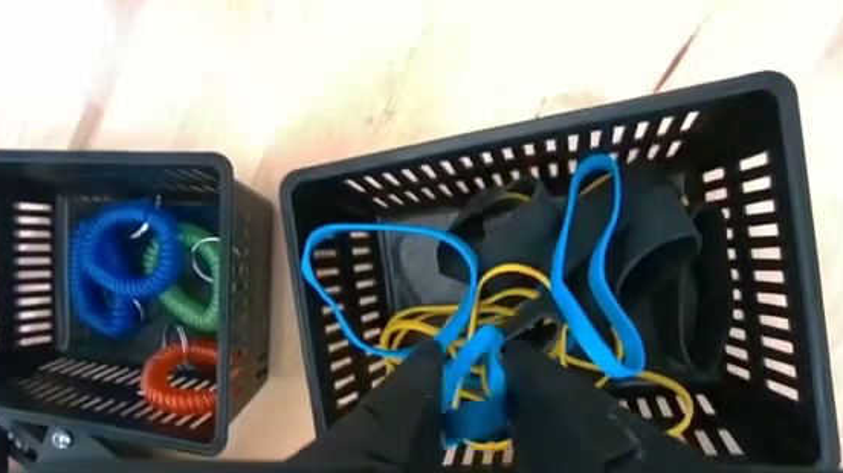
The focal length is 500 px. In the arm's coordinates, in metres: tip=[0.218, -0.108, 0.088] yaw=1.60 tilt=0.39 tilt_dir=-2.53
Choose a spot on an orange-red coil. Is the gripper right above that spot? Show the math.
Orange-red coil: pixel (171, 400)
Going straight down, the gripper lands at: (497, 325)
Error right in the picture: about -0.133 m
Error up in the picture: about -0.034 m
Picture right, in the arm's axes = (cos(yaw), sin(yaw)) = (cos(1.60), sin(1.60)) = (-0.029, 1.000)
Picture up, in the arm's axes = (-sin(yaw), cos(yaw)) = (-1.000, -0.029)
Move = error right * picture right + error up * picture up = -0.133 * (-0.029, 1.000) + (-0.034) * (-1.000, -0.029) = (0.038, -0.132) m
Target = tip + move = (0.218, -0.108) + (0.038, -0.132) = (0.256, -0.240) m
Length of the move = sqrt(0.038^2 + (-0.132)^2) = 0.137 m
Lined up (within 0.02 m)? 0.137 >= 0.02, so no
